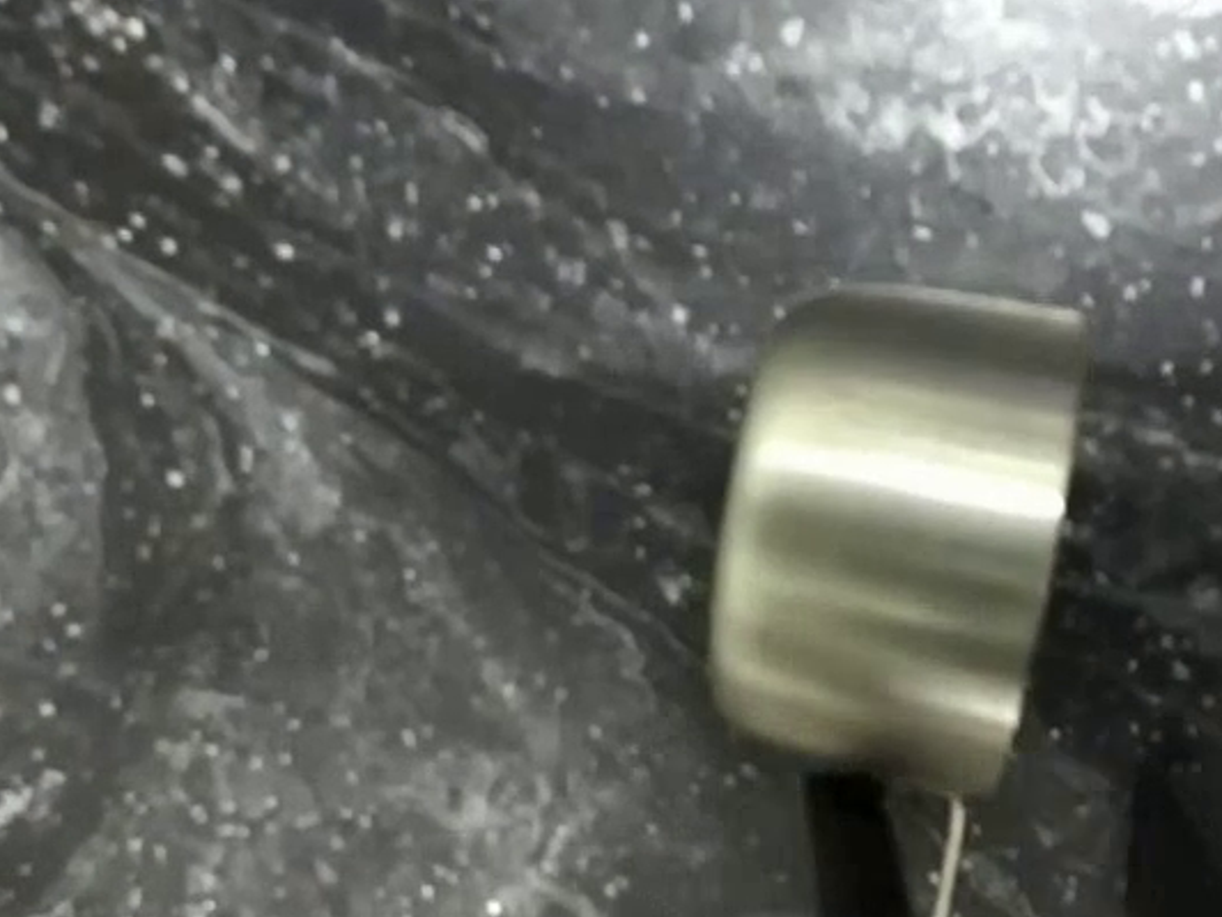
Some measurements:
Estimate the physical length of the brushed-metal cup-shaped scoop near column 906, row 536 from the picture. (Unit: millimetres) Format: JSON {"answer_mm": 40}
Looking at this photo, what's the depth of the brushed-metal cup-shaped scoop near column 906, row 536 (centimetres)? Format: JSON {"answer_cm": 13.1}
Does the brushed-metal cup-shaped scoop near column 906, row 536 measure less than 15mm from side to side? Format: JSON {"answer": false}
